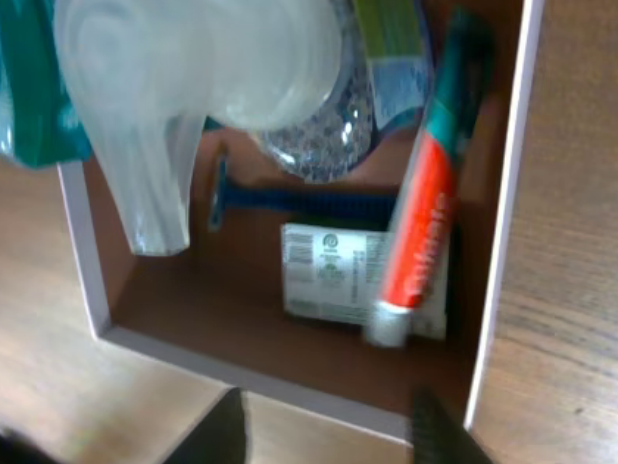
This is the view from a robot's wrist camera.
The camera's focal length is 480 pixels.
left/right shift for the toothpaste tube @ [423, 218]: 4.5 centimetres to the right
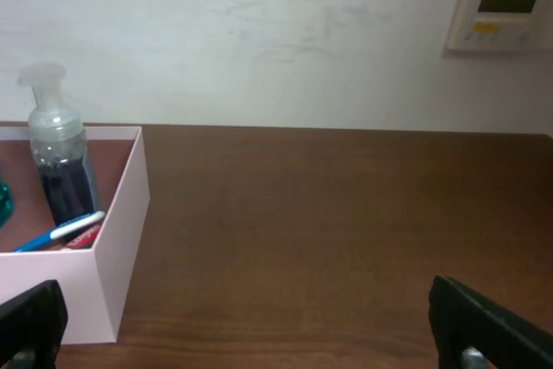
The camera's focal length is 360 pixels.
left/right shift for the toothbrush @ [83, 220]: 14.5 centimetres to the left
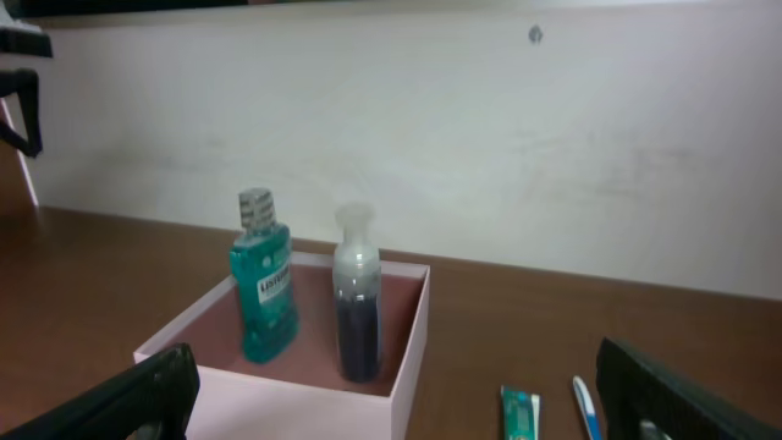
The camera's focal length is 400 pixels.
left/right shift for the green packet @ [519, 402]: 11.6 centimetres to the right
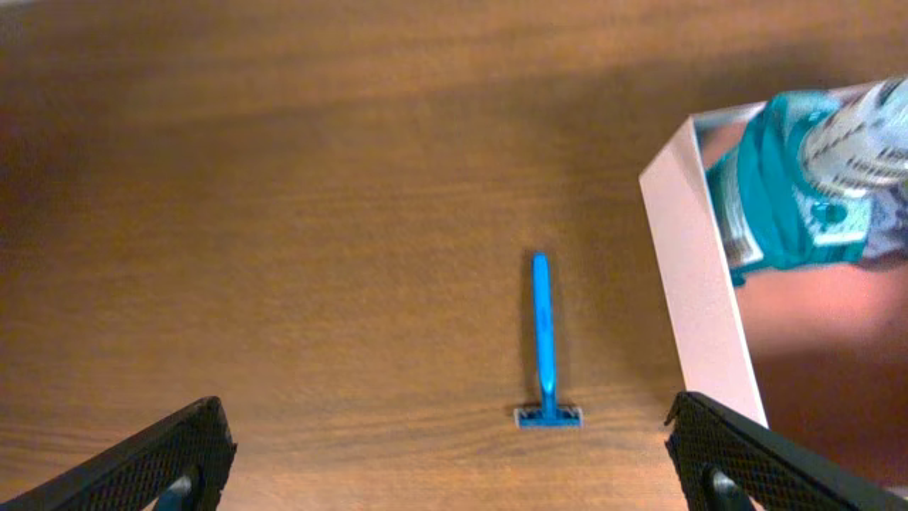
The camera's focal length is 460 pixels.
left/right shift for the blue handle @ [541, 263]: 5.9 centimetres to the right
